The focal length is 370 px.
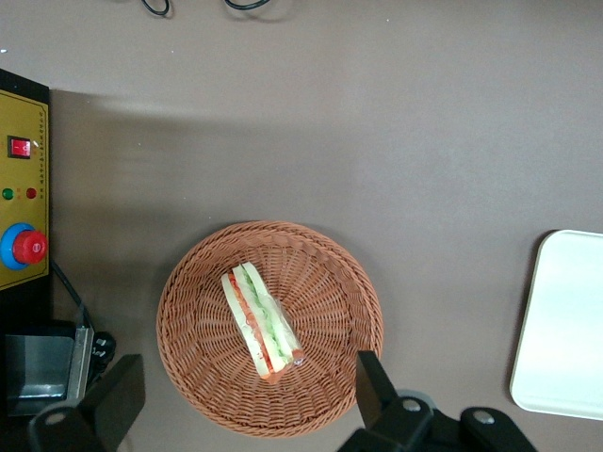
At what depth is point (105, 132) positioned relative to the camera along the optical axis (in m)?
0.500

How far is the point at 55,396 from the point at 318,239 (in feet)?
1.338

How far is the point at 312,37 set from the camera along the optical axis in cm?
47.8

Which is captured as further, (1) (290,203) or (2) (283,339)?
(1) (290,203)

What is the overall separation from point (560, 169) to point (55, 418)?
583 mm

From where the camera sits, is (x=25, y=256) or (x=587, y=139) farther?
(x=587, y=139)

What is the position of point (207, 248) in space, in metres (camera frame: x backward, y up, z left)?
(-0.457, -0.022, 0.121)

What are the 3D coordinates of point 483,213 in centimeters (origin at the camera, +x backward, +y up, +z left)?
(-49.8, 2.4, -24.6)

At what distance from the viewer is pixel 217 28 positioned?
0.480 m

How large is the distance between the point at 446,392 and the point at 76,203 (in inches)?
23.44

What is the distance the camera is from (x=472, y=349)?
522mm

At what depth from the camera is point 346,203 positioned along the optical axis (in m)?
0.502

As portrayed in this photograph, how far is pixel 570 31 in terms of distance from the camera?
0.468m

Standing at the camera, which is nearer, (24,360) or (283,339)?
(283,339)

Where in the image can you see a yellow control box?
[24,247]

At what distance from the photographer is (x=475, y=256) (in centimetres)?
50.6

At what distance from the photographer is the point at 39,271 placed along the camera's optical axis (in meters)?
0.496

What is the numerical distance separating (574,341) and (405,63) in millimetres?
452
